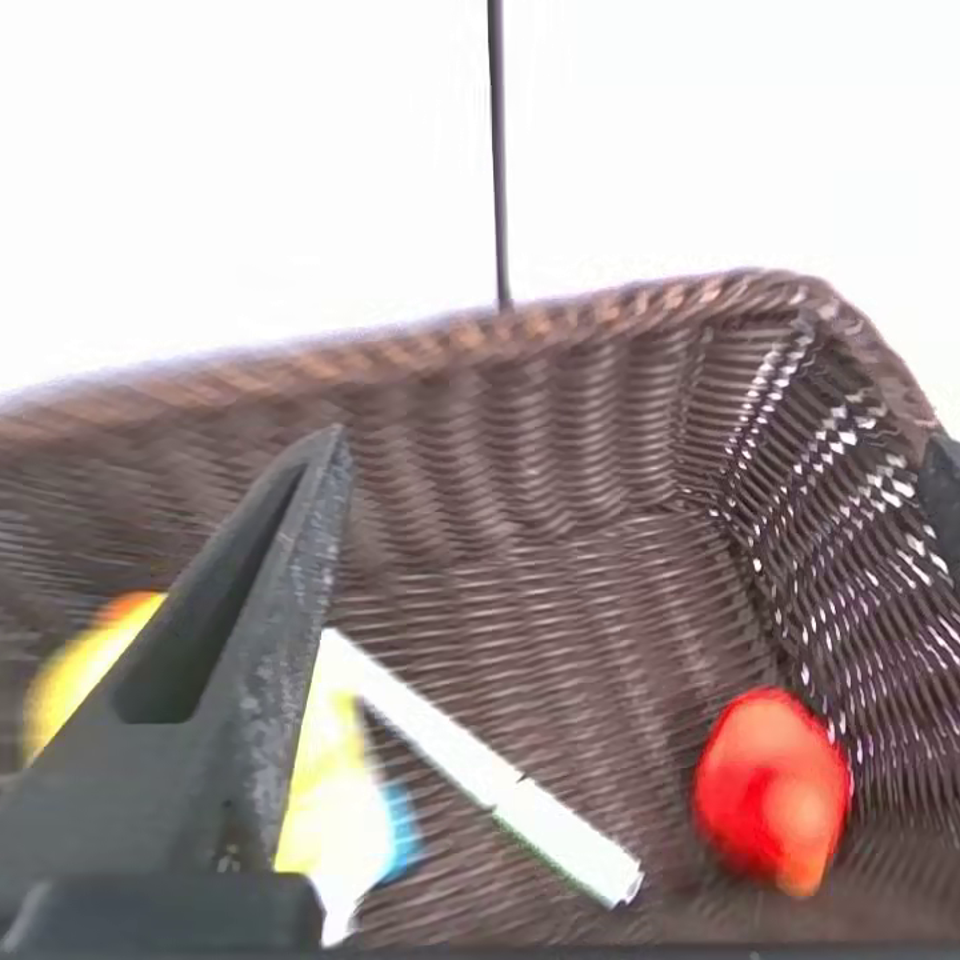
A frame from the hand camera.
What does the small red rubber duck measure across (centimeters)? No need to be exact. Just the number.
5
